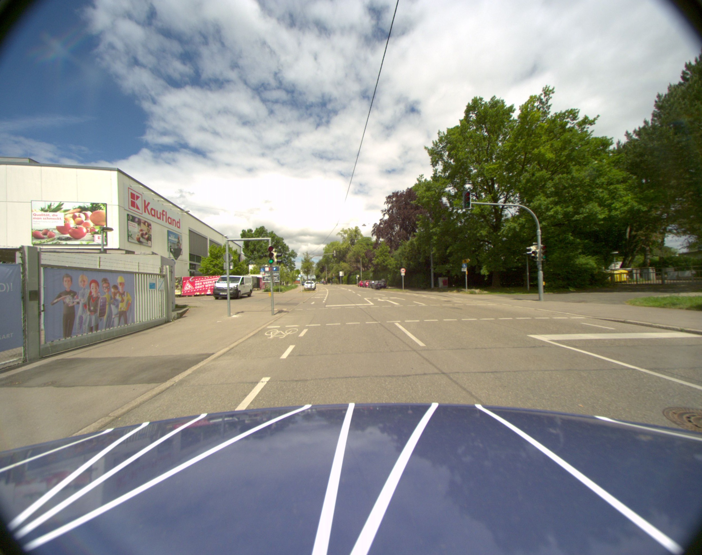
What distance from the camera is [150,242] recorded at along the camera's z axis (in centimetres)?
2565

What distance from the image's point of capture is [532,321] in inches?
361

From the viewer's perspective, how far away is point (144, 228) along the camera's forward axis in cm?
2477

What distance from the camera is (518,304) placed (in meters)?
14.1

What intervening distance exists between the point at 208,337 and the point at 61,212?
24.6m

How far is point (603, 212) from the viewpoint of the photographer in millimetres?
16441

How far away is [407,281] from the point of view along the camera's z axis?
38426 mm

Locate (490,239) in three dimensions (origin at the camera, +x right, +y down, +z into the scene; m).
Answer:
(14.48, -4.30, 25.76)

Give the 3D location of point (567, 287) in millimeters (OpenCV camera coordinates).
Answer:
(18714, 675, 21416)

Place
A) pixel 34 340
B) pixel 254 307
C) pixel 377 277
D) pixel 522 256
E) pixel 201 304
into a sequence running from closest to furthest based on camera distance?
pixel 34 340, pixel 254 307, pixel 201 304, pixel 522 256, pixel 377 277

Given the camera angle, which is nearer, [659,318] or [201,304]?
[659,318]

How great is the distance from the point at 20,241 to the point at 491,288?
42572 mm

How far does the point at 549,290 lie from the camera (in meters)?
21.5

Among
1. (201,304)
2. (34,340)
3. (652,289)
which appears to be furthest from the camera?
(652,289)

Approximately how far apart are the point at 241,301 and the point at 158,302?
8700 mm

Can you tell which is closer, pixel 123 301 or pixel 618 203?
pixel 123 301

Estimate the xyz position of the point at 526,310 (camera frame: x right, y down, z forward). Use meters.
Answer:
(8.62, 1.49, 12.17)

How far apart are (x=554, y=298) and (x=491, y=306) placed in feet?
17.9

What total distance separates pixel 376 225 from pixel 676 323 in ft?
155

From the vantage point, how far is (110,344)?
7.17 meters

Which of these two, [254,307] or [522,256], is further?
[522,256]

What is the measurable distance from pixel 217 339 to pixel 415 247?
3049 cm

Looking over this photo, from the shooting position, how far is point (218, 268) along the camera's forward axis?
30.7 metres
